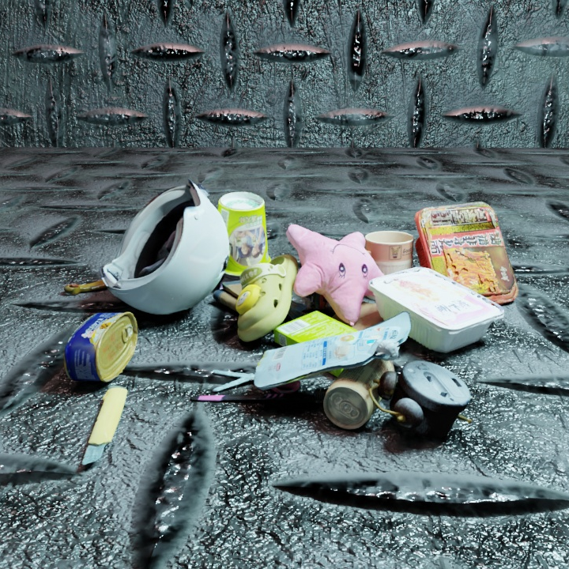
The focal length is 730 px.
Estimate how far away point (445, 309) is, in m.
1.060
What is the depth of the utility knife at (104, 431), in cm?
85.2
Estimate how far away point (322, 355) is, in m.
0.868
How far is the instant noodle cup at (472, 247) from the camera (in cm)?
124.2
